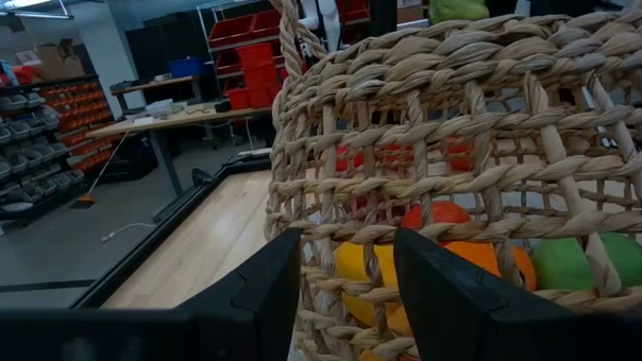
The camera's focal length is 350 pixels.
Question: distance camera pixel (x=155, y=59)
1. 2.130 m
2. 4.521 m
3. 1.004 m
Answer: 2. 4.521 m

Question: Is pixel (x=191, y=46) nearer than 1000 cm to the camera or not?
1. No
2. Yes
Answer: 2. Yes

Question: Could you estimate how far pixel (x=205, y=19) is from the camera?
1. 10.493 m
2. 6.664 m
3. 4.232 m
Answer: 3. 4.232 m

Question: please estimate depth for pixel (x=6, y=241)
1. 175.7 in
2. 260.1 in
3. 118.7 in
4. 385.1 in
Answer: 3. 118.7 in

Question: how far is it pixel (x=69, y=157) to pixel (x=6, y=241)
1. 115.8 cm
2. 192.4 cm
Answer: 1. 115.8 cm

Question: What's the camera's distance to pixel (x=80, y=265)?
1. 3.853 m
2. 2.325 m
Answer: 2. 2.325 m

